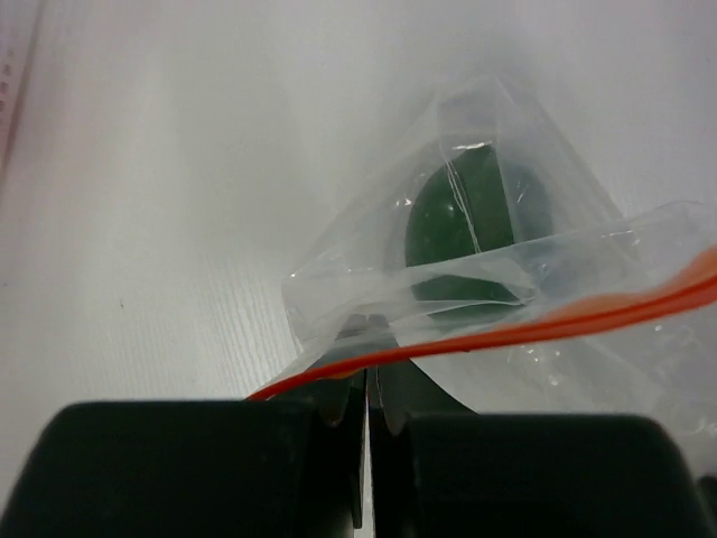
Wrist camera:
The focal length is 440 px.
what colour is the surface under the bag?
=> It's white.
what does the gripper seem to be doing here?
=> It seems to be handling a clear zip bag by its zip edge, perhaps to open or close it.
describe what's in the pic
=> A dark gripper is at the orange-red zip edge of a clear plastic bag, which has a rounded dark green object in it or beneath it, on a white surface.
Pixel column 362, row 240 closer than pixel column 454, row 471?
=> Nope.
I'd like the distance from the camera to the orange-red zip strip at column 538, row 325. I need it in cm.
=> 23.6 cm.
How far is pixel column 126, row 47 from me, looking through this camera? I need it in cm.
=> 26.0 cm.
